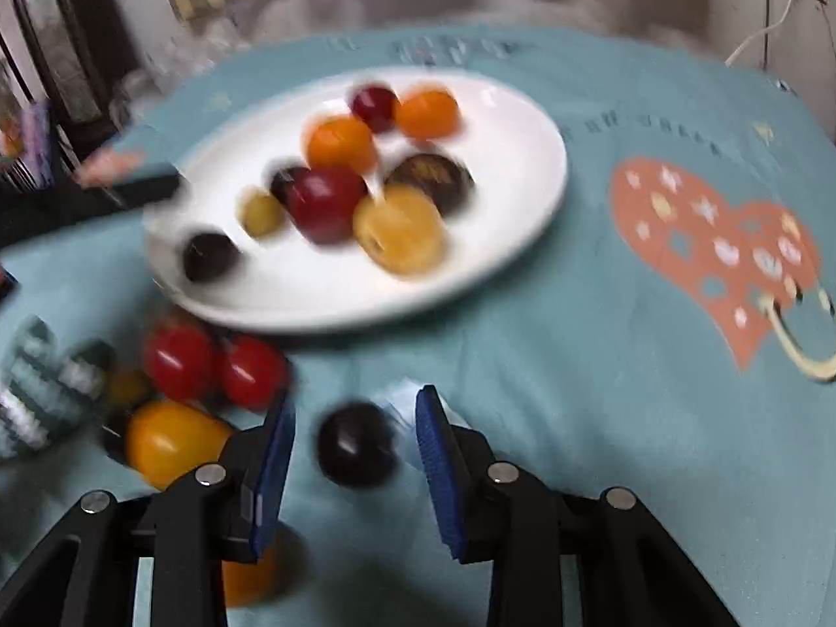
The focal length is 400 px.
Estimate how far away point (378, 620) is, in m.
0.099
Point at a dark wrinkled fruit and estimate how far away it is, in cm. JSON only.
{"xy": [208, 257], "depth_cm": 19.6}
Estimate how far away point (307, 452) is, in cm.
14.5
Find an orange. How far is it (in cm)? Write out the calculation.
Location: (336, 139)
Endpoints: (306, 145), (374, 145)
Apparent size = 374 − 306 = 68 px
Physical size ≈ 4.1 cm
Distance from the camera = focal length × physical size / apparent size = 400 × 4.1 / 68 = 24.1 cm
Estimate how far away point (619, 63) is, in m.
0.287
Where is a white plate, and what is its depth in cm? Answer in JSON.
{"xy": [289, 284], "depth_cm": 20.1}
